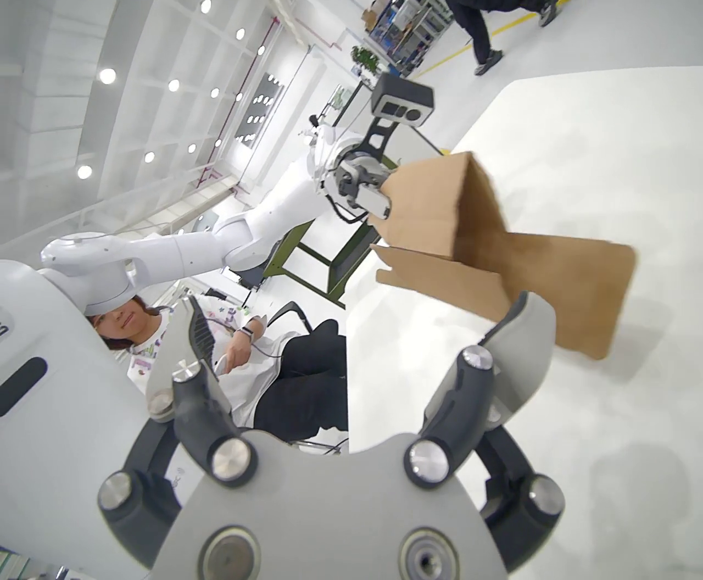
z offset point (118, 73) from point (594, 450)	325 centimetres
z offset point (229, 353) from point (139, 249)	35 centimetres
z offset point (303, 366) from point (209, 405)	79 centimetres
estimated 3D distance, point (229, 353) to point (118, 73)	506 centimetres
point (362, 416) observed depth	40 centimetres
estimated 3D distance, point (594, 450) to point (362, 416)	30 centimetres
